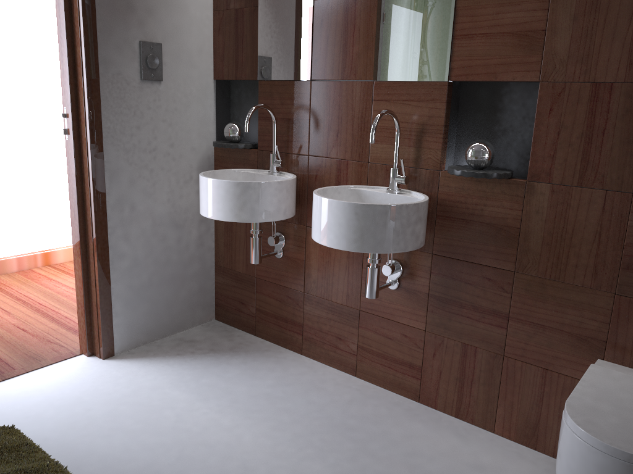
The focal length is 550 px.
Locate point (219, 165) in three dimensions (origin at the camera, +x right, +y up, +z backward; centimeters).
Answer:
(-49, 36, -278)

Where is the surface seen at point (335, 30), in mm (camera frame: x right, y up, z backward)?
(78, 831, -2204)

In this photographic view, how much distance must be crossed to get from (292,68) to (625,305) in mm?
1573

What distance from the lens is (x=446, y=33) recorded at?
6.27 feet

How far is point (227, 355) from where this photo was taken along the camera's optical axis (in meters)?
2.60

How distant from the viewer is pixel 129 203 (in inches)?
97.2

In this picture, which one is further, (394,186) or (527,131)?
(394,186)

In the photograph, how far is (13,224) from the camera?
11.9 feet

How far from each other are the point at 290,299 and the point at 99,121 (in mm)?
1153

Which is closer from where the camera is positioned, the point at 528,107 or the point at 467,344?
the point at 528,107

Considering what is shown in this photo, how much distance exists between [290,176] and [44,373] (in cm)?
137

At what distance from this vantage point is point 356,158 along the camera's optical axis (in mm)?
2242

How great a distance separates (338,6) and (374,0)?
0.56 feet

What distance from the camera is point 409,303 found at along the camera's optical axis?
7.20 feet

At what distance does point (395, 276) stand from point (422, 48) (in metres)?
0.87

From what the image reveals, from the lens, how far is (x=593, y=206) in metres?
1.71

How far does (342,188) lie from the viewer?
2.14 m

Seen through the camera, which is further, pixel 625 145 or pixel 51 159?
pixel 51 159

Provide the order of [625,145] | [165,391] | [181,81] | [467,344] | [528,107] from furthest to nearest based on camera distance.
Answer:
[181,81] → [165,391] → [467,344] → [528,107] → [625,145]

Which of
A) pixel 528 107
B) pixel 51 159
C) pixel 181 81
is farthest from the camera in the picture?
pixel 51 159

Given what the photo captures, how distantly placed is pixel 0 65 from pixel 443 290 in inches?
120

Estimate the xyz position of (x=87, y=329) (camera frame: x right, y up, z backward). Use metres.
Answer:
(-1.05, -0.42, -2.50)

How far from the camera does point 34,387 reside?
225 centimetres
